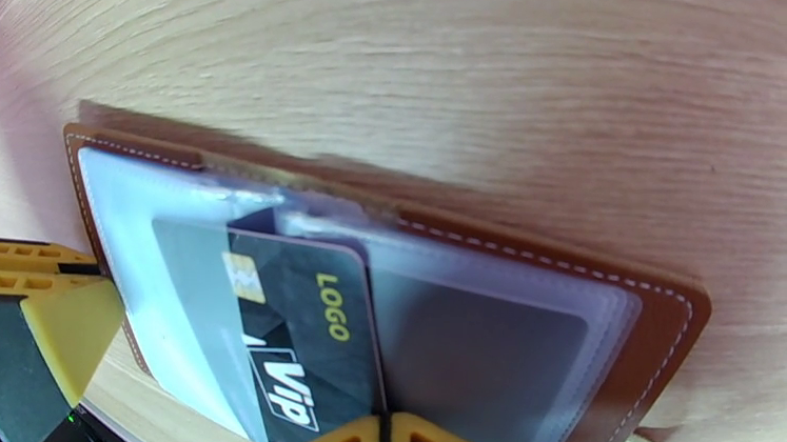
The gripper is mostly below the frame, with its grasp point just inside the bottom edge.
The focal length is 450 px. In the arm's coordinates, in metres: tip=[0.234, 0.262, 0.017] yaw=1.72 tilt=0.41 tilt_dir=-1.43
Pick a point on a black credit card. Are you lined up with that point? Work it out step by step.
Black credit card: at (302, 347)
Where the gripper would land: (407, 398)
Gap right in the picture ≈ -0.021 m
Gap up in the picture ≈ 0.018 m
Picture right, in the arm's axes = (cos(yaw), sin(yaw)) = (cos(1.72), sin(1.72)) = (-0.149, 0.989)
Picture up, in the arm's axes = (-sin(yaw), cos(yaw)) = (-0.989, -0.149)
Move = gap right × picture right + gap up × picture up = -0.021 × (-0.149, 0.989) + 0.018 × (-0.989, -0.149) = (-0.015, -0.023) m
Target = tip + move = (0.234, 0.262) + (-0.015, -0.023) = (0.219, 0.239) m
Distance to move = √((-0.015)² + (-0.023)²) = 0.027 m
Lined up (within 0.02 m)? 0.027 ≥ 0.02, so no
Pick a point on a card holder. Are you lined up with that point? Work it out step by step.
Card holder: at (640, 294)
Where the gripper would land: (407, 398)
Gap right in the picture ≈ 0.040 m
Gap up in the picture ≈ 0.046 m
Picture right, in the arm's axes = (cos(yaw), sin(yaw)) = (cos(1.72), sin(1.72)) = (-0.149, 0.989)
Picture up, in the arm's axes = (-sin(yaw), cos(yaw)) = (-0.989, -0.149)
Move = gap right × picture right + gap up × picture up = 0.040 × (-0.149, 0.989) + 0.046 × (-0.989, -0.149) = (-0.051, 0.033) m
Target = tip + move = (0.234, 0.262) + (-0.051, 0.033) = (0.183, 0.295) m
Distance to move = √((-0.051)² + 0.033²) = 0.061 m
Lined up (within 0.02 m)? 0.061 ≥ 0.02, so no
